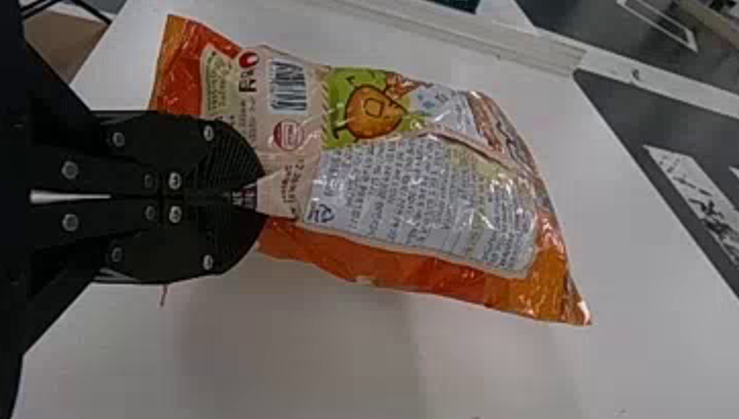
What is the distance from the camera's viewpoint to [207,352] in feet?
0.780

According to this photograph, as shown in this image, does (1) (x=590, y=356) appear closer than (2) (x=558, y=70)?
Yes

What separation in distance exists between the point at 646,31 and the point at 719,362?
5386 mm

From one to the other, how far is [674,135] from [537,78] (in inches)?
107.38

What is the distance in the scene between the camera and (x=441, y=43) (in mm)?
608

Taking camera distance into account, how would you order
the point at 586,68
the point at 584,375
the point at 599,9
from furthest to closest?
the point at 599,9 > the point at 586,68 > the point at 584,375

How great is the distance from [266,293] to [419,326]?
0.320ft

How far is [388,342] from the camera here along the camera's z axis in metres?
0.270

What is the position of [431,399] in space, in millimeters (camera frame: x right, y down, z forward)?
(36, 108, 254)

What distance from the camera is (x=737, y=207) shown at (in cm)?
229.5

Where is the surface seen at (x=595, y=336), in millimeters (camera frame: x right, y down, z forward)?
(169, 95, 323)

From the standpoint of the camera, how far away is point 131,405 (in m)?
0.211

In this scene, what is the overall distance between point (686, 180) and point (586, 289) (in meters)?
2.529

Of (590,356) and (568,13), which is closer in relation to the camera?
(590,356)

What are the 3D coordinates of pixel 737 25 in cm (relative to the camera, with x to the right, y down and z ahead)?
(558.3, -278.7, 619.3)

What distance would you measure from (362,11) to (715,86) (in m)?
4.768

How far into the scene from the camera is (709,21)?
6245 millimetres

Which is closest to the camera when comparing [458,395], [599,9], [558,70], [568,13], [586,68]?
[458,395]

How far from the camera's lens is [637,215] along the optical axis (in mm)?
458

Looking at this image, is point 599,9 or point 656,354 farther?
point 599,9

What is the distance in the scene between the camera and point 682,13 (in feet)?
20.445

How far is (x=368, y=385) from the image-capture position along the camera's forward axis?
0.249m

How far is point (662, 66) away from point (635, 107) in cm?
141.6
